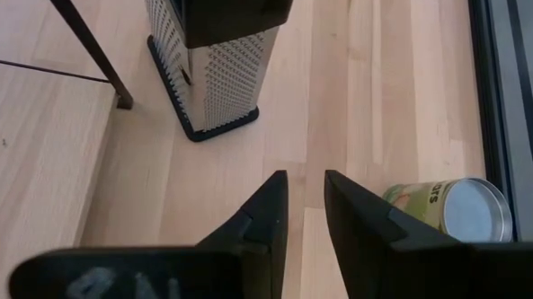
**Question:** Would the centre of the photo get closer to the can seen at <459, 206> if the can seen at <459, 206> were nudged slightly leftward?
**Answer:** yes

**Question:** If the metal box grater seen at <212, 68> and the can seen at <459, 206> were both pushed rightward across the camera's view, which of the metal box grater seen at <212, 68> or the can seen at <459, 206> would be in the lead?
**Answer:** the can

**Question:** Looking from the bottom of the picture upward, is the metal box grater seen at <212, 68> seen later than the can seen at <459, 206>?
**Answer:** yes

